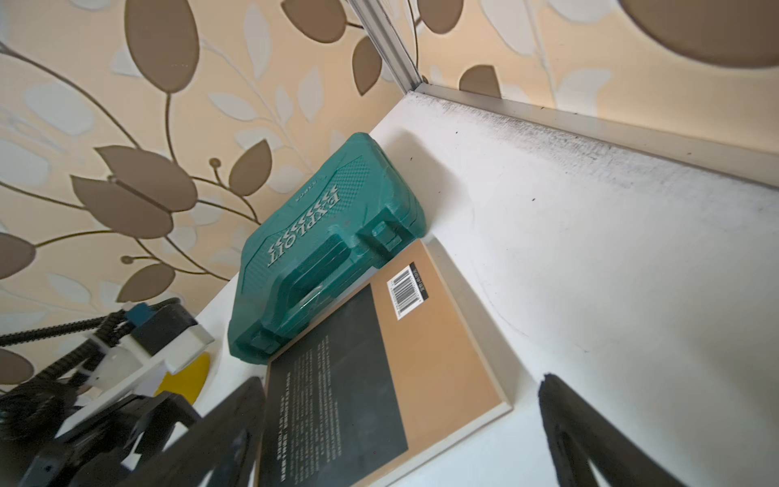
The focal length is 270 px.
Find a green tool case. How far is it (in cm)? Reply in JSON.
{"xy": [353, 217], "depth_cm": 27.0}
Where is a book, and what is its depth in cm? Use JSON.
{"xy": [382, 386], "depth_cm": 20.0}
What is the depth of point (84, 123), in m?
0.391
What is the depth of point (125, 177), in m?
0.440
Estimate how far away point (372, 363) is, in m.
0.216
